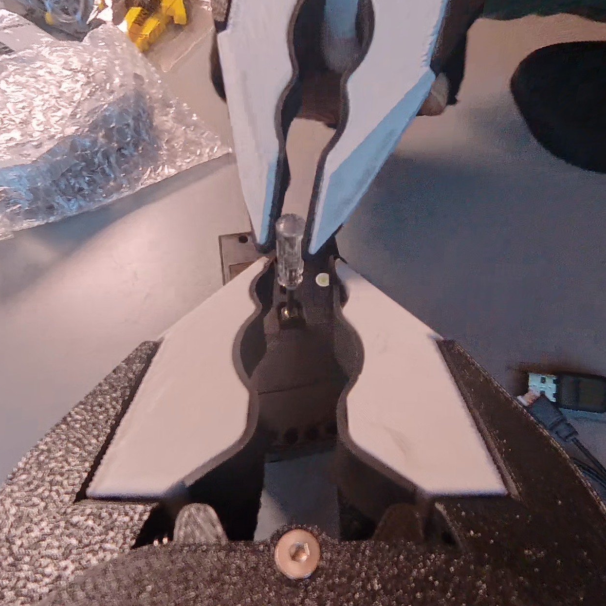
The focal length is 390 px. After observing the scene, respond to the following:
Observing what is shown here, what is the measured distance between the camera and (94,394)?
0.267 ft

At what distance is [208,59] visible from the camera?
30.5cm

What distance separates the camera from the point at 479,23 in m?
0.34

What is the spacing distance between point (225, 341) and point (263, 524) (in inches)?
3.75

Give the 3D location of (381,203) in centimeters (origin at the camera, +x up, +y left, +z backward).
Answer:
(6.0, -4.8, -23.6)

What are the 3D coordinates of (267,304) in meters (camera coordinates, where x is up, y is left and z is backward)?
(0.000, 0.010, -0.121)

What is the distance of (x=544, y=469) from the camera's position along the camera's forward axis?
6.6 centimetres

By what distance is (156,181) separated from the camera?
23.3 cm

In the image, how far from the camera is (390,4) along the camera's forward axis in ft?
0.38

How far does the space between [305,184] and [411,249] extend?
77 mm

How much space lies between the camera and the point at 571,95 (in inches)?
10.26

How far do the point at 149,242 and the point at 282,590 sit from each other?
0.661 feet

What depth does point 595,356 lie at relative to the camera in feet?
0.62

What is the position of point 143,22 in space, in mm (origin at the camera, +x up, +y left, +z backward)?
(217, 122, -306)

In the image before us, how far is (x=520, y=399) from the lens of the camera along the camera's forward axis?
17.2 centimetres

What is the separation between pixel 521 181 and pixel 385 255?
110mm
